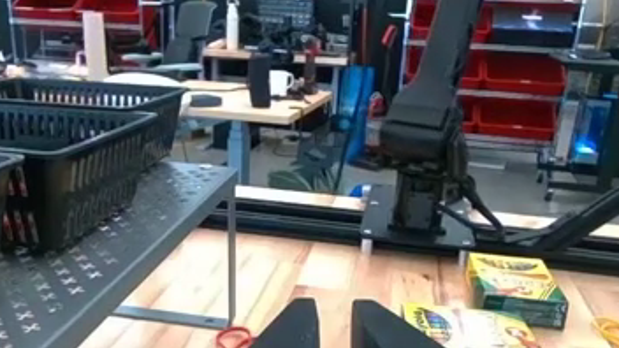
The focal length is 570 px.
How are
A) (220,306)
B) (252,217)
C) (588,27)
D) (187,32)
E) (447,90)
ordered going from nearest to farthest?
(220,306) < (447,90) < (252,217) < (187,32) < (588,27)

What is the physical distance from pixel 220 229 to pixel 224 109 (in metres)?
1.245

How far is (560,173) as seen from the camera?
3.646 m

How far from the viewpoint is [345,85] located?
3580 millimetres

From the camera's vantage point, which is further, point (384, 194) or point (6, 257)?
point (384, 194)

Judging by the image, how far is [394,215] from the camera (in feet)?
2.174

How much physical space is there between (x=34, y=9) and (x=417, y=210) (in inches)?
147.13

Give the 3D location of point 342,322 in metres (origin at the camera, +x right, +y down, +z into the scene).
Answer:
(0.028, 0.129, 0.485)

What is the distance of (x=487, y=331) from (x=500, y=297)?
78 mm

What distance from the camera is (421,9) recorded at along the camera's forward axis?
13.484 ft

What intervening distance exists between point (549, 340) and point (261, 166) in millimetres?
2624

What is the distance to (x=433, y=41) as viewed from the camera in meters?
0.636

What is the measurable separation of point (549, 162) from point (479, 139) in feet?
1.592

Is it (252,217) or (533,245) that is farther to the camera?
(252,217)

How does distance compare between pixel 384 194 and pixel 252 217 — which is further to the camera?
pixel 384 194

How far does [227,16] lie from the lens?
11.756 ft

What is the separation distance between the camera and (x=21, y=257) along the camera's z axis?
25.7cm

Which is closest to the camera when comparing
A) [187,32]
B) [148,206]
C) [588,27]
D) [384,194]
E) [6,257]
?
[6,257]

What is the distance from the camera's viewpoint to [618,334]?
49.5 centimetres

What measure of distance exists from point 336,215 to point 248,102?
1366 millimetres

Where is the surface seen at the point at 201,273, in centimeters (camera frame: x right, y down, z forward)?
(-10.9, 10.0, 56.1)

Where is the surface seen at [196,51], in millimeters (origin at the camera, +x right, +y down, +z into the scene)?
(-664, -704, 3367)

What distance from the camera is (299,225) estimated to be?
0.671 metres
